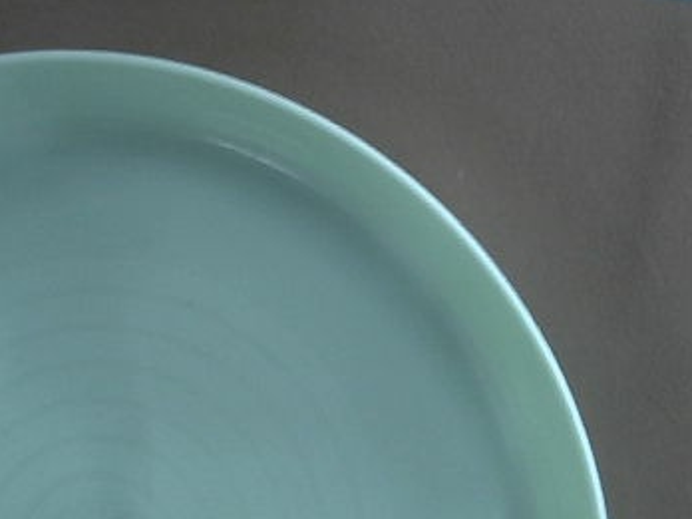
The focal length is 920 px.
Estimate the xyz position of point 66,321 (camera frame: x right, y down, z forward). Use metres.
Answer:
(-0.053, 0.012, 0.176)

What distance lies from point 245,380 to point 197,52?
6.3 cm

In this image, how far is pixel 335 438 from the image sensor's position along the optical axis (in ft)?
0.561

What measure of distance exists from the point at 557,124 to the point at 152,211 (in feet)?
0.253

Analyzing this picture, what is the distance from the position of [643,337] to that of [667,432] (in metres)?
0.018

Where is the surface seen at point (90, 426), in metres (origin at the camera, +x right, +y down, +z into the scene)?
(-0.049, 0.032, 0.176)

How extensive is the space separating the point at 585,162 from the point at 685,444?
0.055m

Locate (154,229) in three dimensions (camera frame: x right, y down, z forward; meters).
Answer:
(-0.036, -0.006, 0.172)

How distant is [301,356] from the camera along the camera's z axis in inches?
6.73

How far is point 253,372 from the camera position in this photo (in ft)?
0.565

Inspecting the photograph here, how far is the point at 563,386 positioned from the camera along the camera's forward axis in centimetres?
16.2

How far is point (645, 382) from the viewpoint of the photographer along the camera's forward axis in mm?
171

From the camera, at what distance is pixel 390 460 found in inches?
6.70

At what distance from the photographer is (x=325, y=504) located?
0.172 metres

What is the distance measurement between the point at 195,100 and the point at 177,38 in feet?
0.070

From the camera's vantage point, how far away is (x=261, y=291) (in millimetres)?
171

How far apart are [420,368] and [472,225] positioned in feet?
0.093

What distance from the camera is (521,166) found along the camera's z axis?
0.172 meters
